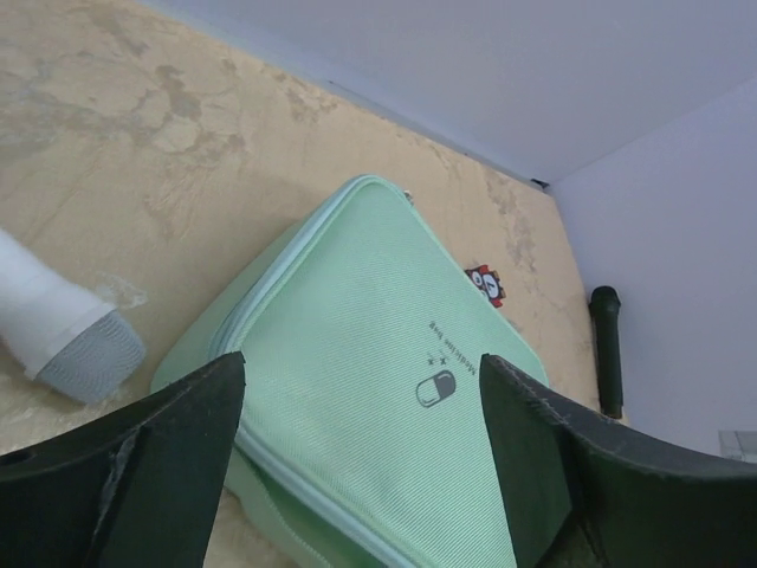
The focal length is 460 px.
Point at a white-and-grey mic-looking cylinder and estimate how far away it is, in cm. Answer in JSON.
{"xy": [69, 337], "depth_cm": 21.1}
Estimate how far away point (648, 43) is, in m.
0.581
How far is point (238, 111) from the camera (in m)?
0.396
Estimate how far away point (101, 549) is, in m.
0.072
